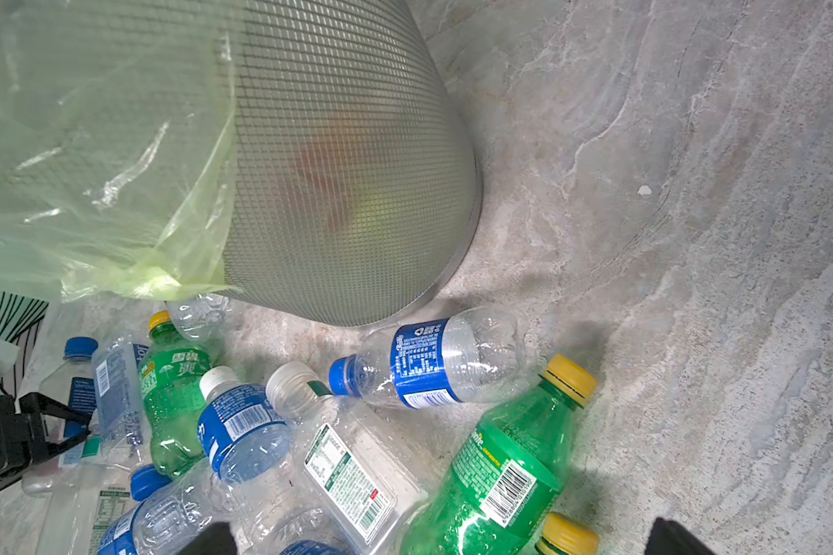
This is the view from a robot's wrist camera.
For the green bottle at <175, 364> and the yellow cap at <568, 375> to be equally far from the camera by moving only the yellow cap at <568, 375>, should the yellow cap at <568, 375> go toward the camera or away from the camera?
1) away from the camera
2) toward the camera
1

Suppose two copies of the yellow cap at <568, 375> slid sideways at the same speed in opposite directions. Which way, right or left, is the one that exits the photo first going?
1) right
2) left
1

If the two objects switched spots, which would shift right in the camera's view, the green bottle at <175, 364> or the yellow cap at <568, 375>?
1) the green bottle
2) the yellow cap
1

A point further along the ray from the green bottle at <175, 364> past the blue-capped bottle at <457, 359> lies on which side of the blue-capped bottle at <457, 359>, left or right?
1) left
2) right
2

